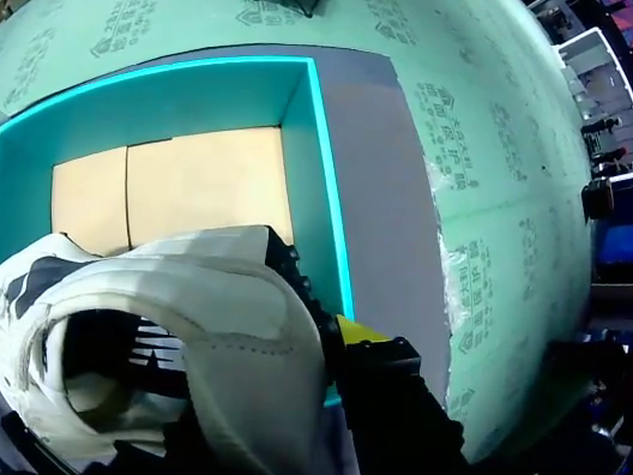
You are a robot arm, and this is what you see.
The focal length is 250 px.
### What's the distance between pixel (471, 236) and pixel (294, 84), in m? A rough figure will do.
Approx. 1.62 m

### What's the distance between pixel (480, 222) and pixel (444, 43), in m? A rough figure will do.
Approx. 1.62 m

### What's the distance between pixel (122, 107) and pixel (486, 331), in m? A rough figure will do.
Approx. 2.14 m

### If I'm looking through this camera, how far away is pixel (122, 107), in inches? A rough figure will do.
Approx. 7 in

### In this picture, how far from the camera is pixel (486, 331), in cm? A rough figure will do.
Approx. 150 cm

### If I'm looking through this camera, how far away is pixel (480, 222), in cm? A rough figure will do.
Approx. 149 cm

